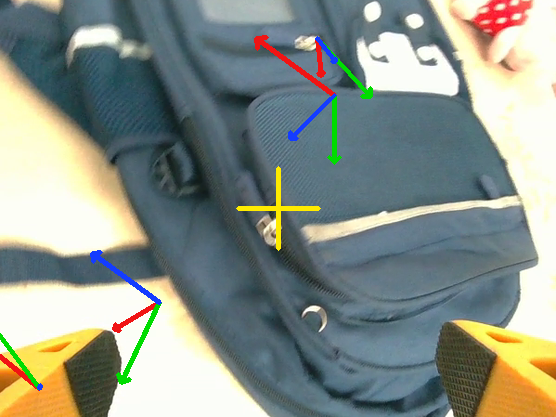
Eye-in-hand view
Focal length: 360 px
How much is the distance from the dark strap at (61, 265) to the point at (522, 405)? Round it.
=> Approximately 10 inches
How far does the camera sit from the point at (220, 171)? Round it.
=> Approximately 9 inches
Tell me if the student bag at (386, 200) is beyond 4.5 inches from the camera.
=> Yes
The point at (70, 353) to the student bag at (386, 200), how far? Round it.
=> Approximately 8 inches
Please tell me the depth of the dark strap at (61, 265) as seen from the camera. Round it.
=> Approximately 9 inches
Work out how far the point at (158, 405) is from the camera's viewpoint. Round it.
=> Approximately 9 inches
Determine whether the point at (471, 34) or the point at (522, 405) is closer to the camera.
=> The point at (522, 405)
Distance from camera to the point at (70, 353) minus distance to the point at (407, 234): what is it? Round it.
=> Approximately -6 inches
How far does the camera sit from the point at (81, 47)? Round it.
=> Approximately 9 inches
